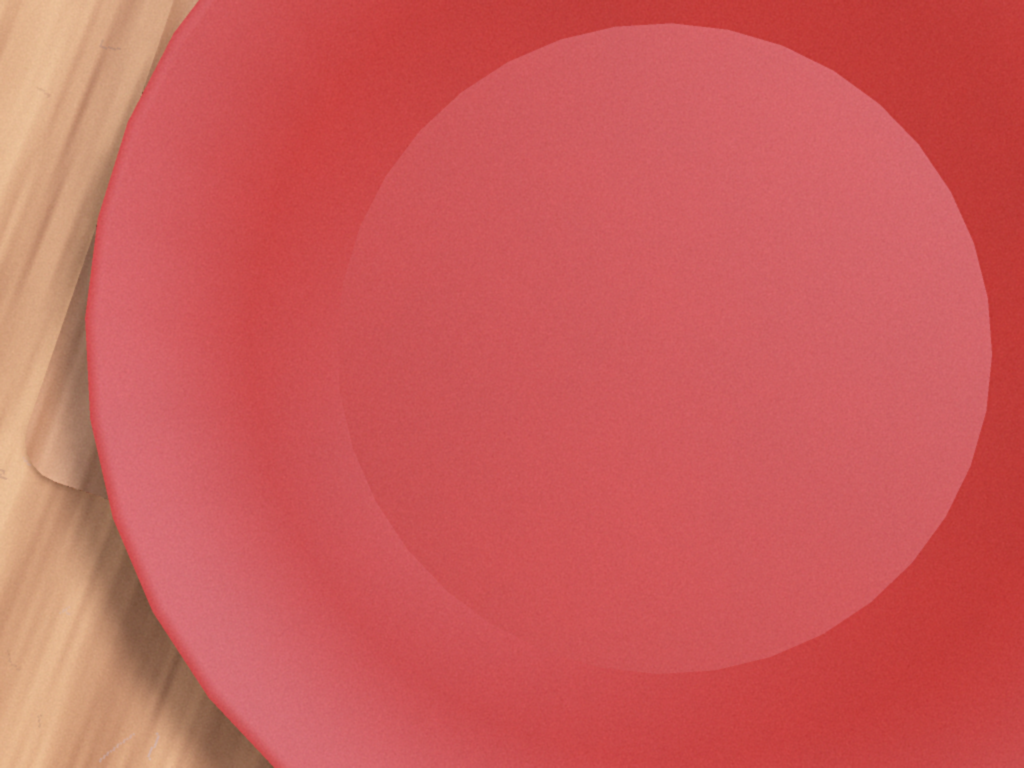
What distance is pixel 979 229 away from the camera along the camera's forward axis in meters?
0.881

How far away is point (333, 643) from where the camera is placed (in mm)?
862

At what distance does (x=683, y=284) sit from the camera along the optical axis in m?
0.880

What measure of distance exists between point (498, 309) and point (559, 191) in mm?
28

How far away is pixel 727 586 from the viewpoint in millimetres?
873

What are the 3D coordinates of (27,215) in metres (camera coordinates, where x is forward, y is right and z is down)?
(0.887, -0.102, -0.035)

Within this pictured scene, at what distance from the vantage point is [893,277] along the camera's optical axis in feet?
2.890

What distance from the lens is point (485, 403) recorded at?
877 millimetres

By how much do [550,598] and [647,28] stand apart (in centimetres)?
12.2

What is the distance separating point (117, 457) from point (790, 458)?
140mm

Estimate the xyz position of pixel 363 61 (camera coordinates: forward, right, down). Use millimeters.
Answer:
(879, -31, -67)

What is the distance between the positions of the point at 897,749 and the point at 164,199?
0.188 metres

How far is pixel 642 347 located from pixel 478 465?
42mm

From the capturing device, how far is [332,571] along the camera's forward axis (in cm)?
86.8

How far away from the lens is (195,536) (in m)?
0.859

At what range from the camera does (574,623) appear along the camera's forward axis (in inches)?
34.35

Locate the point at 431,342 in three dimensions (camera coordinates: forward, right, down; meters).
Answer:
(0.879, -0.017, -0.009)

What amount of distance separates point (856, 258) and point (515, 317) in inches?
2.85
